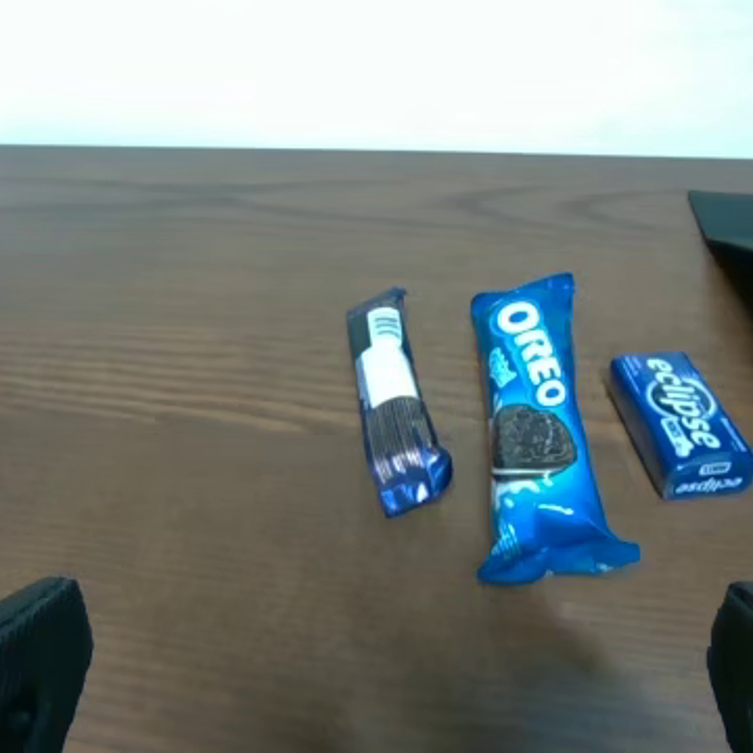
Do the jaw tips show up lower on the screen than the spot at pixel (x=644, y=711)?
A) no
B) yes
A
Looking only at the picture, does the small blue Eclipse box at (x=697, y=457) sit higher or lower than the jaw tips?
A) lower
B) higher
B
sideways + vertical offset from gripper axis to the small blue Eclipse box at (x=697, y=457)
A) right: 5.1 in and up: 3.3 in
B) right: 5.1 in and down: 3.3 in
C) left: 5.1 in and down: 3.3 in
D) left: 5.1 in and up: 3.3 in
B
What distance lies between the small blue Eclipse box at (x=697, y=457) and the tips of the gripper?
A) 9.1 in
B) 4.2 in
A
